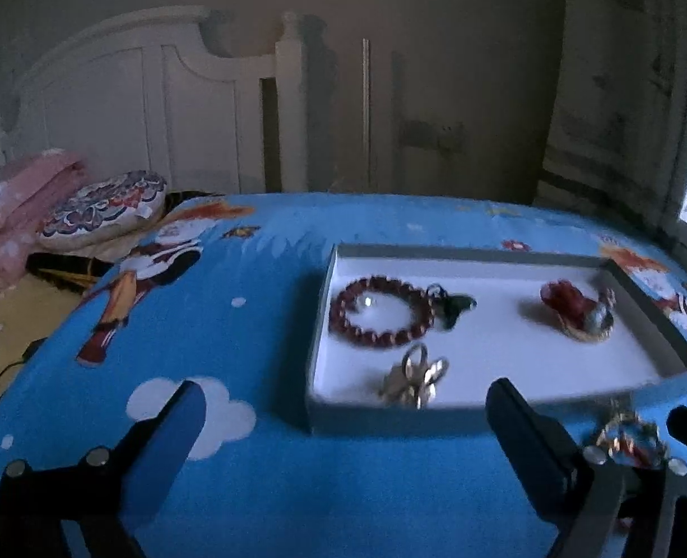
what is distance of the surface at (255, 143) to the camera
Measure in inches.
36.6 inches
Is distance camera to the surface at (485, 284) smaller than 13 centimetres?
Nope
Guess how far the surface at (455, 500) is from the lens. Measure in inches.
5.4 inches
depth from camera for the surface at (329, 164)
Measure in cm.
96.5 centimetres
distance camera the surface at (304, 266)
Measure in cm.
33.7 centimetres
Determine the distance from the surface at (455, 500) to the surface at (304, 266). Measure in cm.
25.1 centimetres
